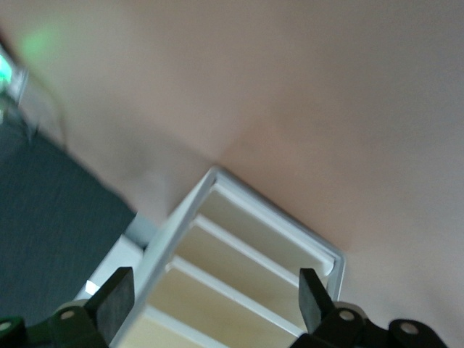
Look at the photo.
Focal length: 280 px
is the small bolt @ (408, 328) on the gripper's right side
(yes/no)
Yes
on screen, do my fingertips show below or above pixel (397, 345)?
Above
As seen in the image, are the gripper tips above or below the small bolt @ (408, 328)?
Above
